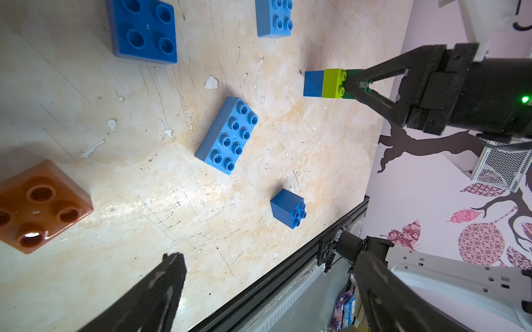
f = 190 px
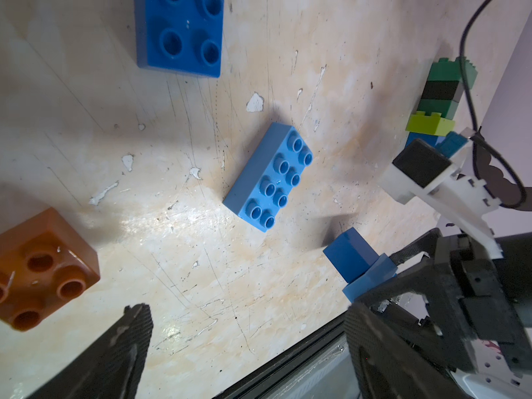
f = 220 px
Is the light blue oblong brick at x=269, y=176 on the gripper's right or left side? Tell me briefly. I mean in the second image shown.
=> Right, I think.
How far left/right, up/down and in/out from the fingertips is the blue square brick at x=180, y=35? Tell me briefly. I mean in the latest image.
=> Estimate: 2.4 centimetres left, 9.9 centimetres up and 3.7 centimetres forward.
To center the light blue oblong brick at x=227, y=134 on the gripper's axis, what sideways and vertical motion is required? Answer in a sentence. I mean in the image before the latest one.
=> The move is 3.7 centimetres left and 3.0 centimetres up.
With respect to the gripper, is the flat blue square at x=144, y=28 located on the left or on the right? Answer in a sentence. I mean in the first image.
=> That's left.
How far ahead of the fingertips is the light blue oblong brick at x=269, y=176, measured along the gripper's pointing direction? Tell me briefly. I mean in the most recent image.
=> 6.8 centimetres more.
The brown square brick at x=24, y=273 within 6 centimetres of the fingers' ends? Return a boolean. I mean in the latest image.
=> false
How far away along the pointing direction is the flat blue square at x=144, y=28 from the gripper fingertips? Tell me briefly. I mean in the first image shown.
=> About 6.6 centimetres along the axis.
